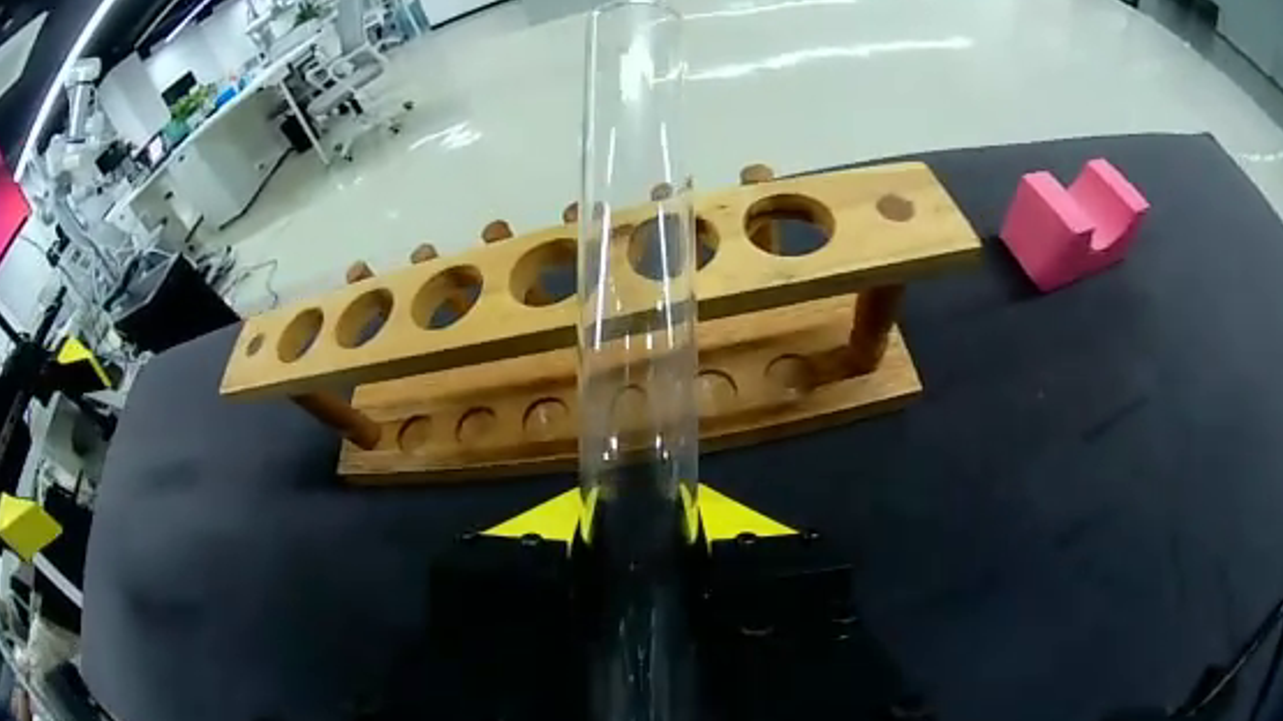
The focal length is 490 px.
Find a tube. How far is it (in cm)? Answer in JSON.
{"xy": [634, 220], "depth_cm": 9.5}
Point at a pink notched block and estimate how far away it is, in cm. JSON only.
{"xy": [1062, 232], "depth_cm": 15.3}
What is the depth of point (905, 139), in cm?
154.8
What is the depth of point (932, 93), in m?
1.724
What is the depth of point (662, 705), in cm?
7.1
